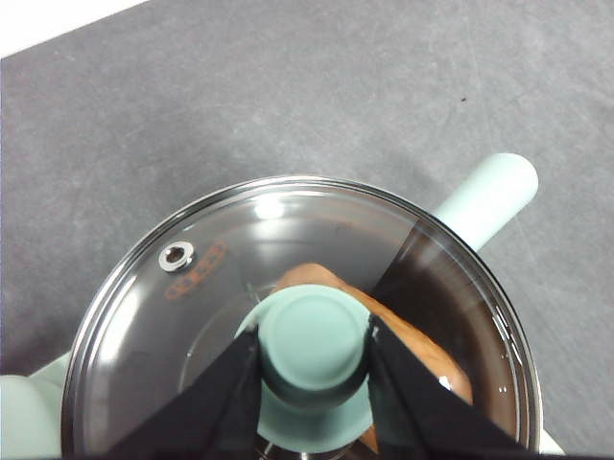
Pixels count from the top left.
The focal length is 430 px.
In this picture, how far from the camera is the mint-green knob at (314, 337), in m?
approx. 0.109 m
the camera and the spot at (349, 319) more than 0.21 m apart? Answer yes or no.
no
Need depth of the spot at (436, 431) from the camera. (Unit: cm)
approx. 7.2 cm
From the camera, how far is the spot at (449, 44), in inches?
approx. 17.4 in
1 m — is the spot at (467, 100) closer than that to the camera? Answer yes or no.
yes
